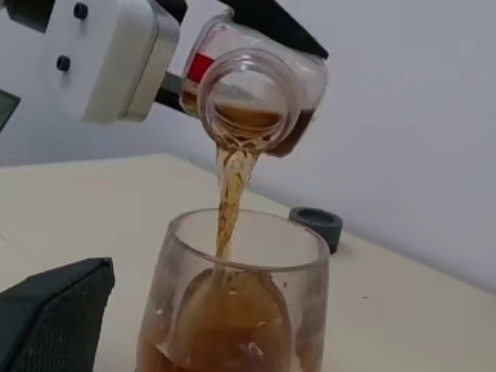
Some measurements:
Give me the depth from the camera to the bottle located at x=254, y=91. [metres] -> 0.23 m
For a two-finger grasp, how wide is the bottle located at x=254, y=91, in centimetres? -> 6 cm
